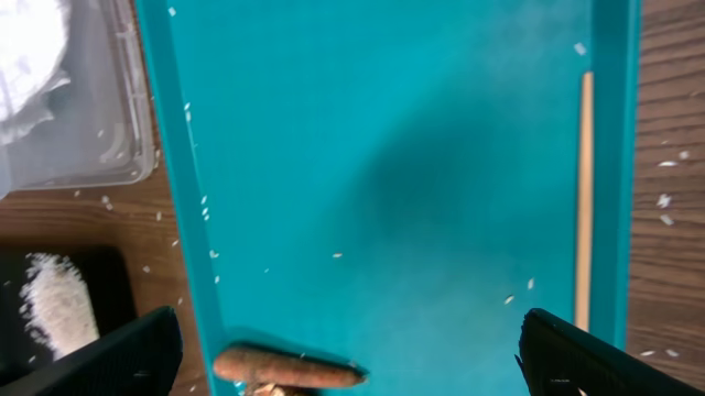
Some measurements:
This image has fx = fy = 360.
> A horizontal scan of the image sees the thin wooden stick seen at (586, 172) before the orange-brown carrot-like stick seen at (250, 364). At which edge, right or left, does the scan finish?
left
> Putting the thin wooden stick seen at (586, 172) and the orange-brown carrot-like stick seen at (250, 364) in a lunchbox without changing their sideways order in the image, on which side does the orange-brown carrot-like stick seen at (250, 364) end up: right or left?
left
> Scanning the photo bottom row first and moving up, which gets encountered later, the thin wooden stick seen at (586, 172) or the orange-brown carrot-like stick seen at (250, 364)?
the thin wooden stick
